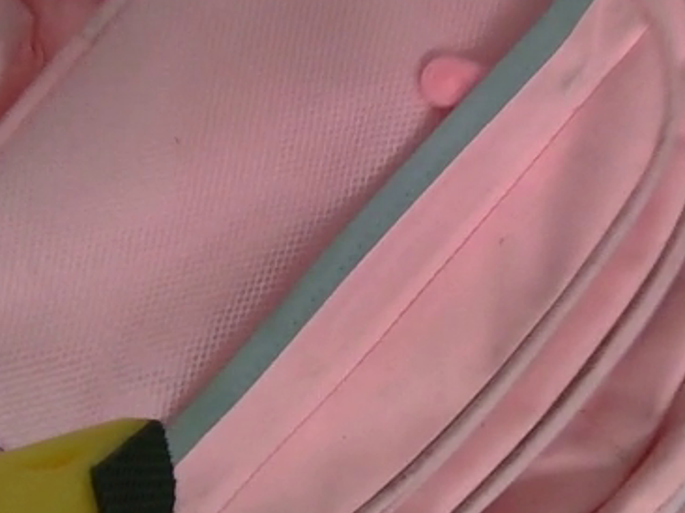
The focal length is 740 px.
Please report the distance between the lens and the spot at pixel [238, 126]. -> Approximately 8.3 in
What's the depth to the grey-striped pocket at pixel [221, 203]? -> Approximately 8.3 in
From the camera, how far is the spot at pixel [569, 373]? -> Approximately 8.6 in
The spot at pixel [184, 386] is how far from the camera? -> Approximately 8.4 in
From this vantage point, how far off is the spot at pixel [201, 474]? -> Approximately 8.5 in
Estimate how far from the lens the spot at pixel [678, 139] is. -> Approximately 8.0 in
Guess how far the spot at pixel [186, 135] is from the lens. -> Approximately 8.3 in
